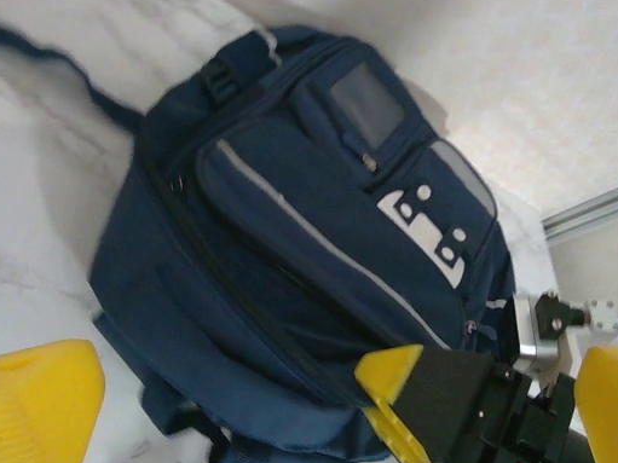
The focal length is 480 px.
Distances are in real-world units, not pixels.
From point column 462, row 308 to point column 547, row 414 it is 220 mm.
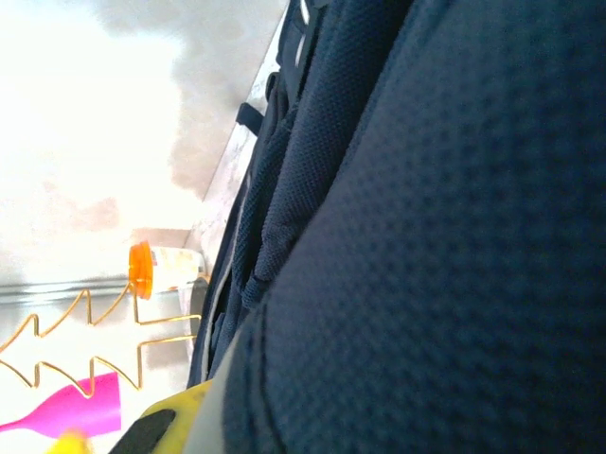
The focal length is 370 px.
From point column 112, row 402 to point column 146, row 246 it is 235 mm.
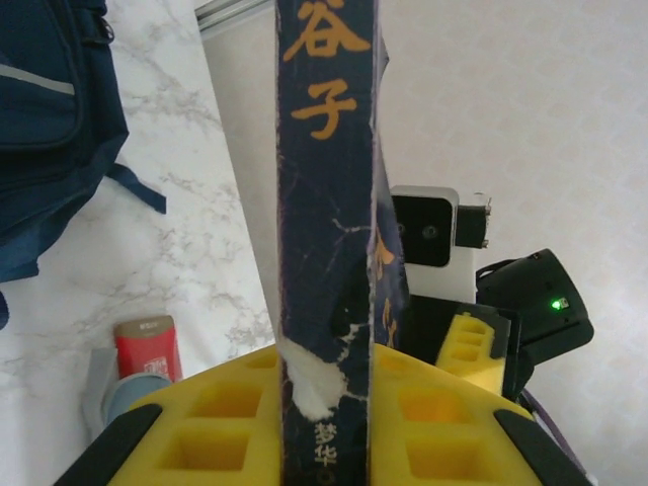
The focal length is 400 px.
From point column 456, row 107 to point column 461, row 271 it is 486 mm.
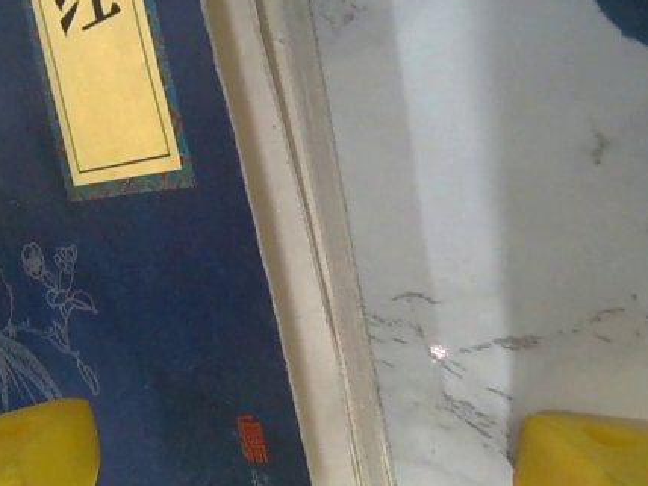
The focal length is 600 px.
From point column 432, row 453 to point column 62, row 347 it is 71 mm.
